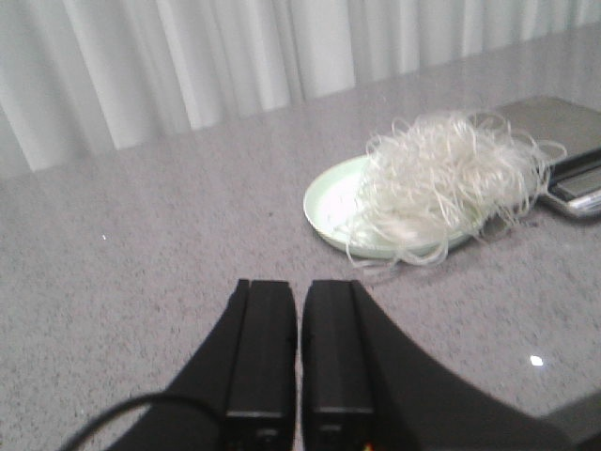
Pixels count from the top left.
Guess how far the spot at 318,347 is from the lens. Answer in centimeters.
9.0
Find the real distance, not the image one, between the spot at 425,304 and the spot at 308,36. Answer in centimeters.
58.7
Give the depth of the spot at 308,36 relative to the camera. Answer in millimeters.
803
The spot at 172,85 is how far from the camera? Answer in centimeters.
76.9
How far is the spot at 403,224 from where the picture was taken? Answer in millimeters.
392
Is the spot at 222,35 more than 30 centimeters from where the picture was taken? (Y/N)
Y.
